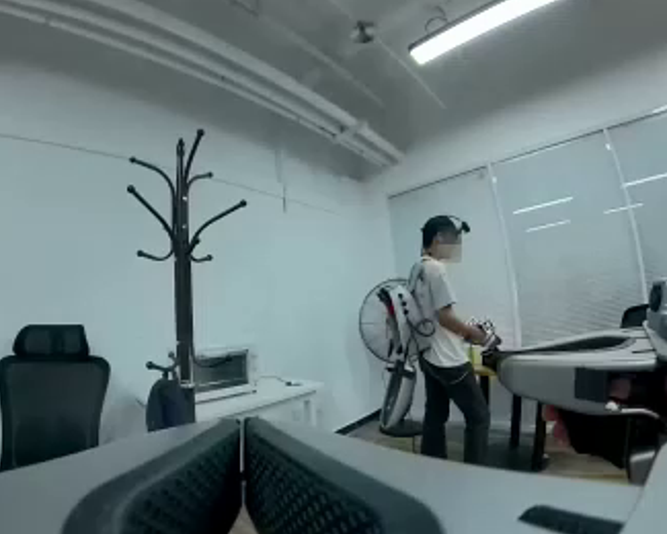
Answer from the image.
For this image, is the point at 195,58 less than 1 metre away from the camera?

no

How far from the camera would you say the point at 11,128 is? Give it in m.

Around 1.05 metres.

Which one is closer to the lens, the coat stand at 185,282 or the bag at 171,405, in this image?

The bag is nearer.

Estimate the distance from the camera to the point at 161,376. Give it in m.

1.59 metres from the camera.

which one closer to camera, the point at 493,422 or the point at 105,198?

The point at 105,198 is in front.

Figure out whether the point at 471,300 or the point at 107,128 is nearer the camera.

The closer one is the point at 107,128.

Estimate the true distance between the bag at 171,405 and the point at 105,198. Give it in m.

I'd say 1.44 metres.

